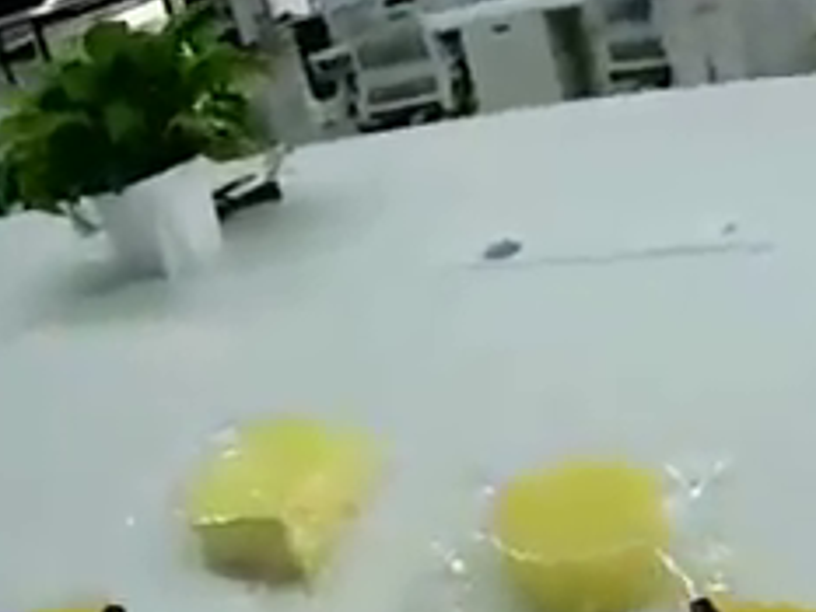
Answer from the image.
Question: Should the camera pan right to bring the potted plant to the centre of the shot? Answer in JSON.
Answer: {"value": "no"}

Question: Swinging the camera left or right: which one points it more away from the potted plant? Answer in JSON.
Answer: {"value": "right"}

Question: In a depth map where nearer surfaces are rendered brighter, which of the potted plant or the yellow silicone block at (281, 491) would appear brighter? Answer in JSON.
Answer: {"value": "the yellow silicone block"}

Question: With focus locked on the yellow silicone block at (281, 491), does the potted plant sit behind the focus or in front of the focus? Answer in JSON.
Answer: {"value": "behind the focus"}

